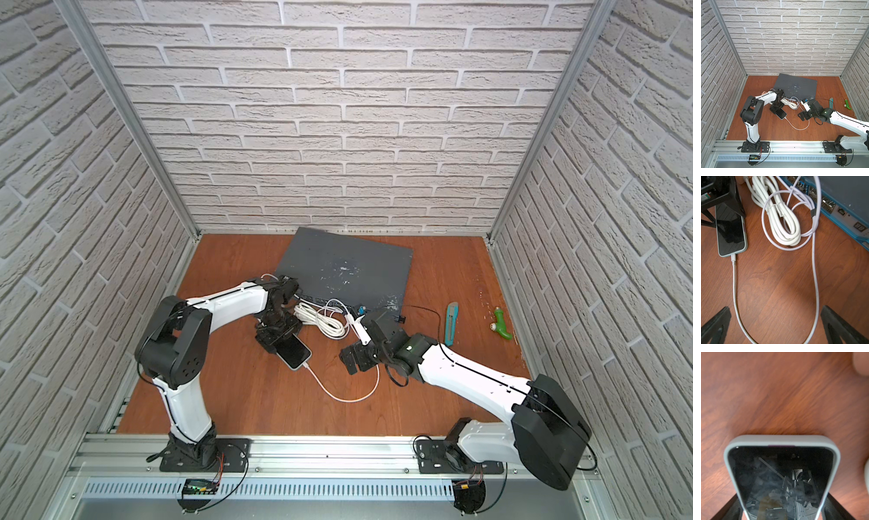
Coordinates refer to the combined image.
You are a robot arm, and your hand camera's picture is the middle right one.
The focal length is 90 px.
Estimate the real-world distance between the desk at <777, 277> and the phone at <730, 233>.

Somewhere around 14.9 cm.

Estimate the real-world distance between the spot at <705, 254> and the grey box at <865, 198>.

Somewhere around 34.1 cm.

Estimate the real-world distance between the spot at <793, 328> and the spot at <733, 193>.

Somewhere around 24.4 cm.

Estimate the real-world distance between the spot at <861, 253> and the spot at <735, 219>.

Somewhere around 27.3 cm.

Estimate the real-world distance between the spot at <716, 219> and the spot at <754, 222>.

Somewhere around 10.7 cm.

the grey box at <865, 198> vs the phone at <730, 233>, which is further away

My answer is the phone.

